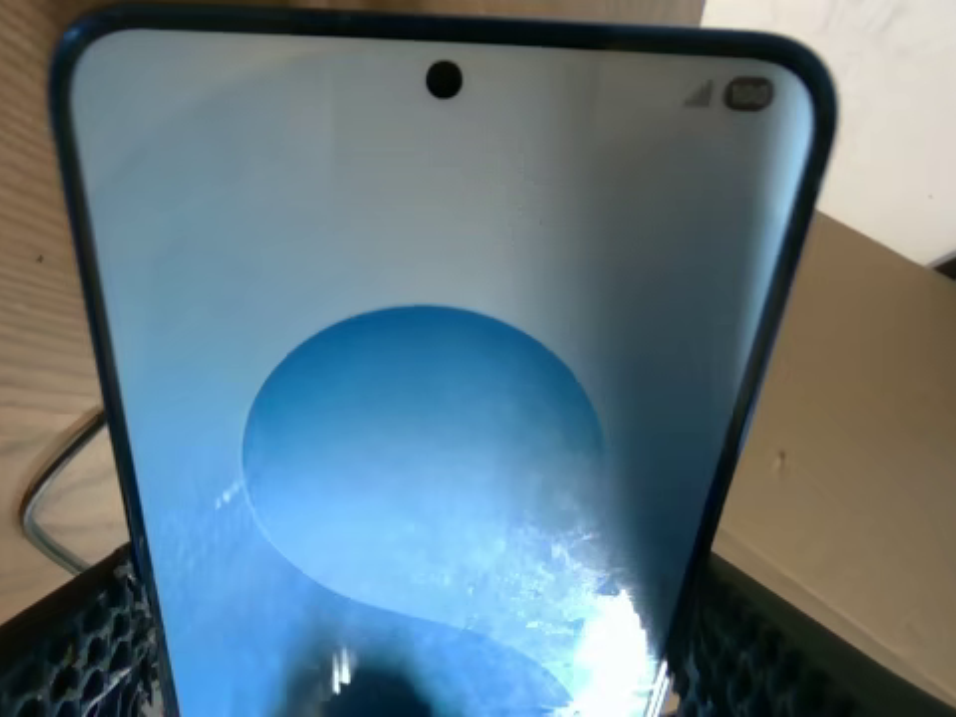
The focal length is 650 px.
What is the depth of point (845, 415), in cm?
79.6
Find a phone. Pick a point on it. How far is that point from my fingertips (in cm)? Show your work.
Where the fingertips would meet: pixel (413, 588), depth ≈ 9.5 cm
Phone: pixel (439, 222), depth ≈ 7.0 cm
Forward = object depth − fingertip depth = 7.0 − 9.5 = -2.5 cm
Right of the fingertips ≈ 0.3 cm
Down from the fingertips ≈ -4.9 cm
Straight-line distance = √(forward² + right² + down²) = √((-2.5)² + 0.3² + (-4.9)²) = 5.5 cm
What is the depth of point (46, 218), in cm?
19.6
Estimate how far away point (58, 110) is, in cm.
6.6
